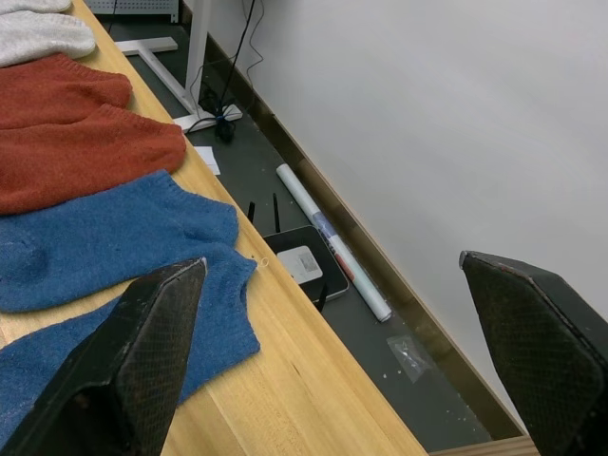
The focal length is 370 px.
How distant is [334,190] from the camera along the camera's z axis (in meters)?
1.123

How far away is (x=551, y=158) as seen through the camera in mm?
647

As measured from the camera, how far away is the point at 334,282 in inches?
39.40

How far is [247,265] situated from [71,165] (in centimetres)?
15.0

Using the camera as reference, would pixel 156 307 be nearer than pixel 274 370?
Yes

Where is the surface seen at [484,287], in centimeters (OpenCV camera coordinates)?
(4.4, 1.6, 9.2)

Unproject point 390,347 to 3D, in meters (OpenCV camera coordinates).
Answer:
(0.225, 0.324, 0.980)

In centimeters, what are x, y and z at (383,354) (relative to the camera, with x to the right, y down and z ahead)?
(20.1, 33.7, 96.1)

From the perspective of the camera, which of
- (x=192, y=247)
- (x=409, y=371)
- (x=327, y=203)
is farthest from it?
(x=327, y=203)

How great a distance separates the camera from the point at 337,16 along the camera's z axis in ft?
2.999

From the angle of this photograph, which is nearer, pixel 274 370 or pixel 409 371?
pixel 274 370

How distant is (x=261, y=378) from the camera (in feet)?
0.755

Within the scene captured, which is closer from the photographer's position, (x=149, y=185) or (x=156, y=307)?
(x=156, y=307)

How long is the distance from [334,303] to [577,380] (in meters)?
0.958

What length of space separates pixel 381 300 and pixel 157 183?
83.4 cm

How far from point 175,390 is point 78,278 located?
181 mm

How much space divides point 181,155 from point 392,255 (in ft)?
2.610

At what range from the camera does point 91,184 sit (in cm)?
26.9

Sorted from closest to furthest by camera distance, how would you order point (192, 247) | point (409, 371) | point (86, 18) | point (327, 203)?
point (192, 247)
point (86, 18)
point (409, 371)
point (327, 203)

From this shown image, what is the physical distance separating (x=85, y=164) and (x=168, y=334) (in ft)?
0.823

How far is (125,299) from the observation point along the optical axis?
0.075 m

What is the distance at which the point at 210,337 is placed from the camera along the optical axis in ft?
0.762

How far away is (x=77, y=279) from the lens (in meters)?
0.225
